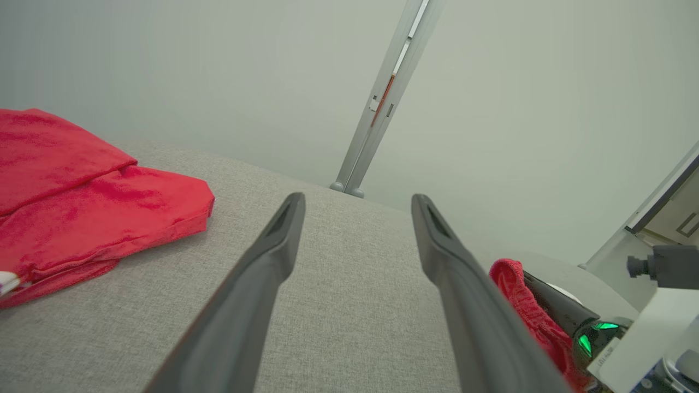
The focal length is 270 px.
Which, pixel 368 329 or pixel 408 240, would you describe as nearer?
pixel 368 329

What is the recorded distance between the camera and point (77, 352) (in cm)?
15.2

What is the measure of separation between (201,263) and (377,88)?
0.57 meters

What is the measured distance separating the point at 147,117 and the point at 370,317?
28.98 inches

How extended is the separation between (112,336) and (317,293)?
0.491ft

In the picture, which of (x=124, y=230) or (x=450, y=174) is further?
(x=450, y=174)

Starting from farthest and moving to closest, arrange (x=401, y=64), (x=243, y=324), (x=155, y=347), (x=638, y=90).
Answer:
1. (x=638, y=90)
2. (x=401, y=64)
3. (x=155, y=347)
4. (x=243, y=324)

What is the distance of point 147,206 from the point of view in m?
0.23

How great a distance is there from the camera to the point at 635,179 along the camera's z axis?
32.36 inches

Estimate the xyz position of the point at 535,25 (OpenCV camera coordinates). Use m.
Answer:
(0.438, -0.385, 0.610)

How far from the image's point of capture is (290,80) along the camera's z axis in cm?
64.1

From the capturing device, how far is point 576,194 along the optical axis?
836 millimetres

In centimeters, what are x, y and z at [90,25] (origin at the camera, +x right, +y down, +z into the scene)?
(-57.8, -36.5, 56.2)

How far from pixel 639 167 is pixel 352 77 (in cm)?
94.4

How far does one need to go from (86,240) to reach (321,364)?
0.20 meters

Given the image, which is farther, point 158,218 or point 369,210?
point 369,210

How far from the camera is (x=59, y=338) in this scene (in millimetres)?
153

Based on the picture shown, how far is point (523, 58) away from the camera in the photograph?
2.108 ft

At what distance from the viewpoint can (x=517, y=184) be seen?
2.647 ft

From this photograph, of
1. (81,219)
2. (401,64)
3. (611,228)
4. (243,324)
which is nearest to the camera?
(243,324)

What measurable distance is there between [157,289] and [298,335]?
11.4 centimetres

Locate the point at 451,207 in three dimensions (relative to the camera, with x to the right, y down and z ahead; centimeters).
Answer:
(32.0, 5.8, 83.3)

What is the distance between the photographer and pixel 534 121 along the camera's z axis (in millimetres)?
718
